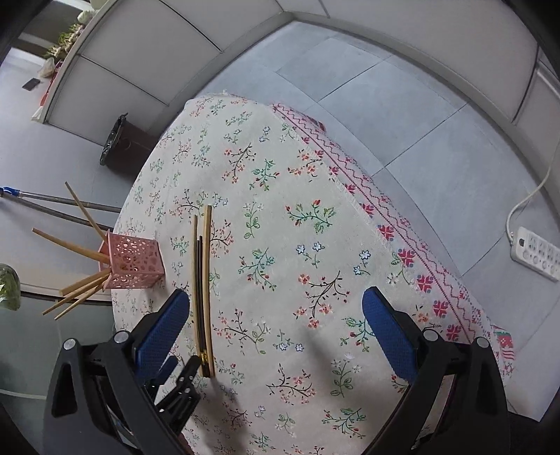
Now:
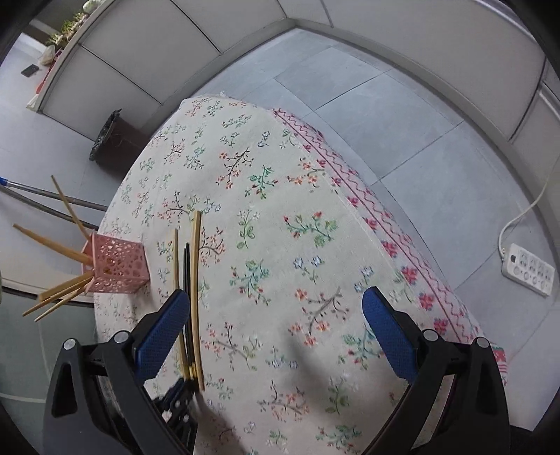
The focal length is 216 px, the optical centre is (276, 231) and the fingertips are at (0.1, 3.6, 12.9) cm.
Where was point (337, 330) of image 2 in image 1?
[339, 312]
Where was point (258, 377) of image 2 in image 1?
[266, 361]
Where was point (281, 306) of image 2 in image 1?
[285, 290]
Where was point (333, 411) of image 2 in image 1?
[337, 394]
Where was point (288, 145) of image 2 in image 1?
[287, 138]
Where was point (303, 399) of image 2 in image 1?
[309, 381]
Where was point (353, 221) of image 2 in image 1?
[350, 207]
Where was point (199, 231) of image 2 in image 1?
[209, 224]
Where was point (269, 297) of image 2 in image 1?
[275, 283]
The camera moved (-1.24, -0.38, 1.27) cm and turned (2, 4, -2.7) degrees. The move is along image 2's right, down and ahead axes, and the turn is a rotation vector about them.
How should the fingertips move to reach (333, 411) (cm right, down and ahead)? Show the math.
Match in image 1: (337, 394)
Lens distortion: too large to triangulate
Estimated depth ≈ 14.7 cm
Right of the camera ≈ 5.4 cm
Down from the camera ≈ 17.3 cm
From the fingertips = (right, down, depth) − fingertips = (5.4, 17.3, 14.7) − (0.1, 3.6, 12.9) = (5.3, 13.7, 1.8) cm
Would closing now pinch that exact spot? no
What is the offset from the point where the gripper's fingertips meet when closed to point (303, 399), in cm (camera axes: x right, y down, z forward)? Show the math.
Match in image 1: (309, 381)
Lens distortion: too large to triangulate
Estimated depth ≈ 16.3 cm
Right of the camera ≈ 2.6 cm
Down from the camera ≈ 16.5 cm
From the fingertips = (right, down, depth) − fingertips = (2.6, 16.5, 16.3) − (0.1, 3.6, 12.9) = (2.5, 12.9, 3.4) cm
Would closing now pinch that exact spot? no
